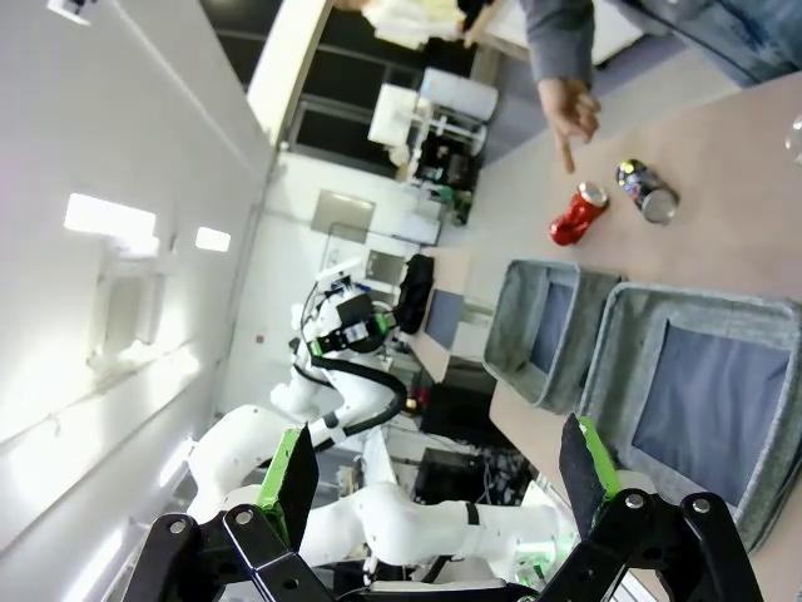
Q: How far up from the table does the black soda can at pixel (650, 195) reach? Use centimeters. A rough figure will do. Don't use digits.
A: five centimetres
